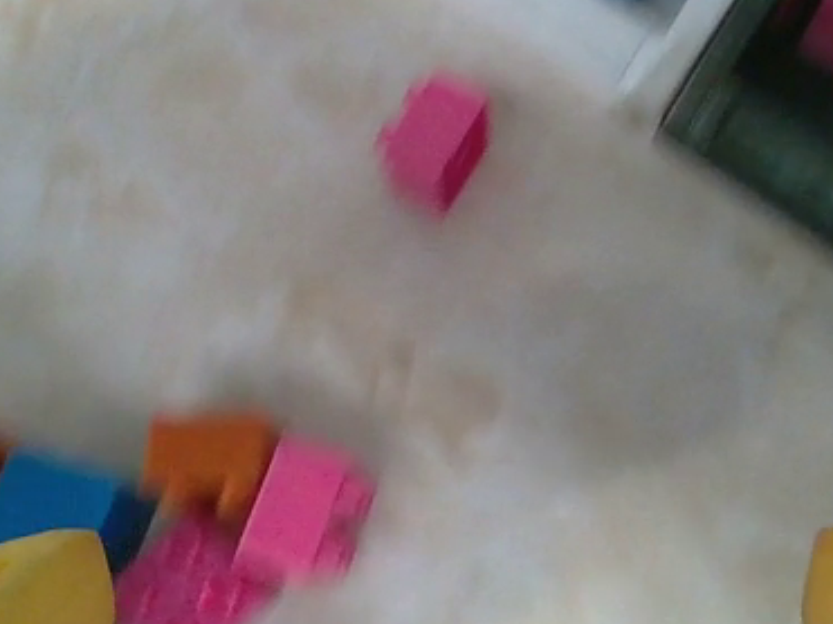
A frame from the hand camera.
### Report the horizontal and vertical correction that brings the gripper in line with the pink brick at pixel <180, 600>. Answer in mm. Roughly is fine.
Left by 71 mm, then down by 110 mm.

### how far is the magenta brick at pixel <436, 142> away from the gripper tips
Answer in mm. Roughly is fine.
181 mm.

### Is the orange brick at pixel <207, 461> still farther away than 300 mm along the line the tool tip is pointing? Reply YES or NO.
NO.

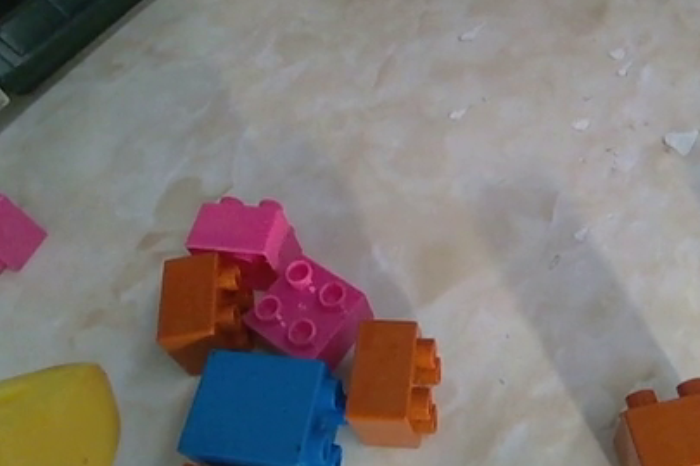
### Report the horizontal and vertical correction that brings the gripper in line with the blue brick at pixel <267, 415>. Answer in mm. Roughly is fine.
Left by 54 mm, then down by 86 mm.

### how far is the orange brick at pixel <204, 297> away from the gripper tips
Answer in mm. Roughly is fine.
159 mm.

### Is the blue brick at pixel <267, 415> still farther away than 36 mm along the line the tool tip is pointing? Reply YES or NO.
YES.

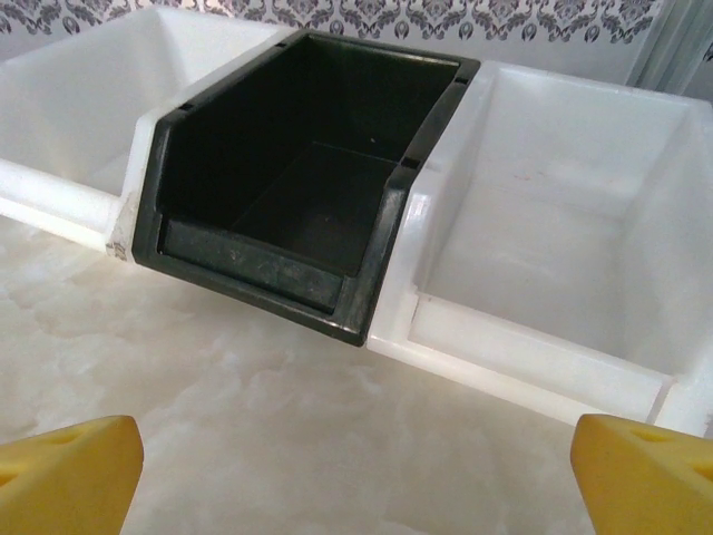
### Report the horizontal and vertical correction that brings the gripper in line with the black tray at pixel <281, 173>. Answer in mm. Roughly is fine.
Left by 52 mm, then up by 2 mm.

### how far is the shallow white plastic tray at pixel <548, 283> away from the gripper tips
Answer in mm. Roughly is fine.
186 mm.

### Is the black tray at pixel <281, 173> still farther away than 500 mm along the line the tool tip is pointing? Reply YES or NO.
NO.

